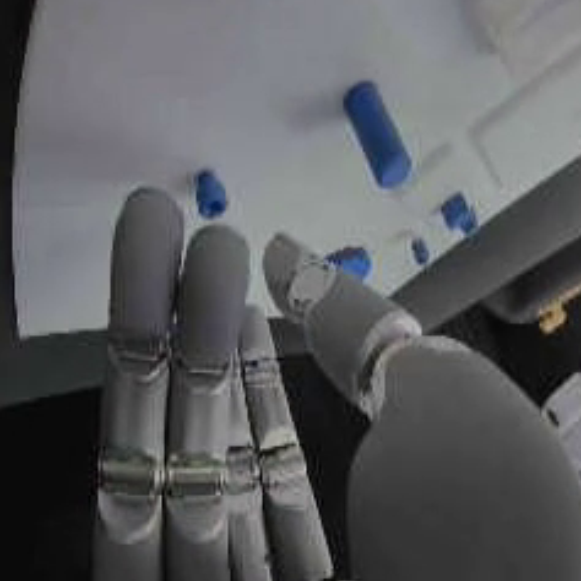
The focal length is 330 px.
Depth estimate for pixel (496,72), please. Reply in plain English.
Around 0.157 m.

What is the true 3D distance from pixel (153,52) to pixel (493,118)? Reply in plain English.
I'd say 0.201 m.

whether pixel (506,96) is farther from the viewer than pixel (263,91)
Yep

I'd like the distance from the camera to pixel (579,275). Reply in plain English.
The camera is 1.082 m from pixel (579,275).

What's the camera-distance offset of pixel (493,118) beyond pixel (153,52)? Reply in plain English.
The gap is 0.089 m.

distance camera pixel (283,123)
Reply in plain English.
The depth is 0.151 m.

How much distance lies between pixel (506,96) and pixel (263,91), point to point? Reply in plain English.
That's roughly 0.153 m.

